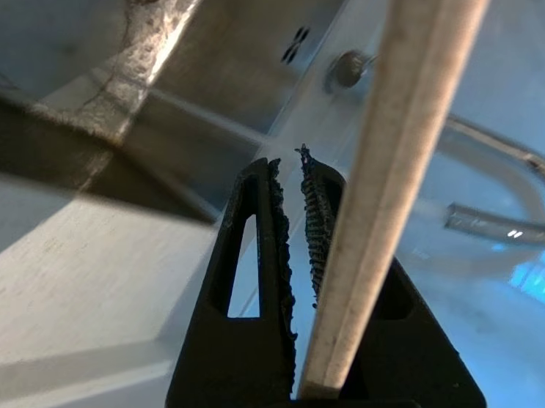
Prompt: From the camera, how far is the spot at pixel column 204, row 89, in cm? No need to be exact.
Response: The spot at pixel column 204, row 89 sits about 63 centimeters away.

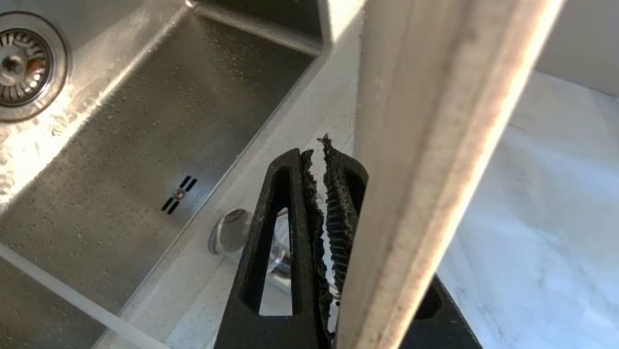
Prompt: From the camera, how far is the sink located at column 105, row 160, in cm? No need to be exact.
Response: The sink located at column 105, row 160 sits about 55 centimeters away.

